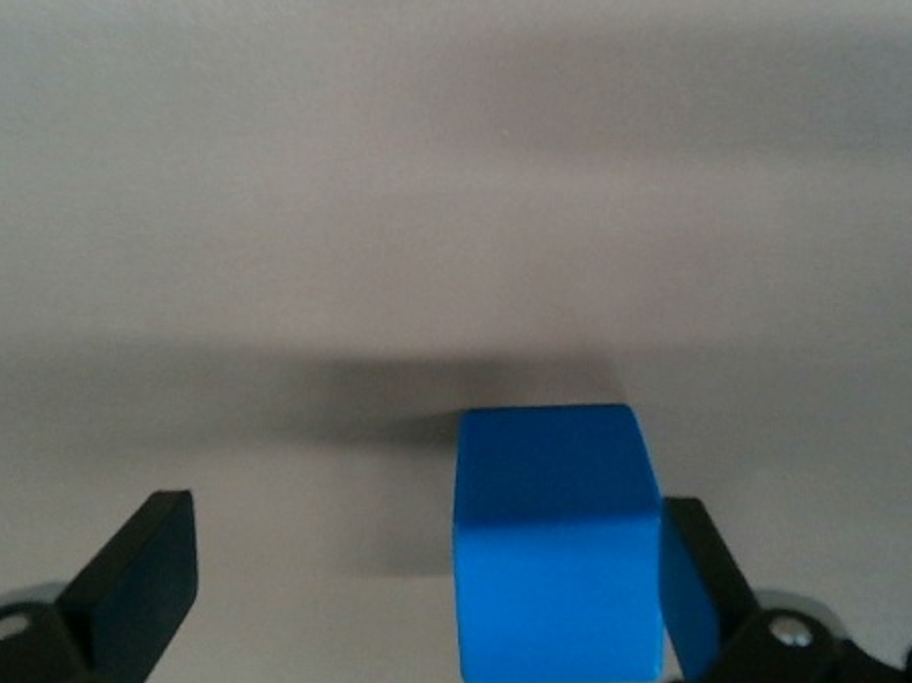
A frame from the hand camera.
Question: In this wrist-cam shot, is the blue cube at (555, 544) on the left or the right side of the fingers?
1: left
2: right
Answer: 2

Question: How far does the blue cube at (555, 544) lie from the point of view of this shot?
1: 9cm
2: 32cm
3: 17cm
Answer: 3

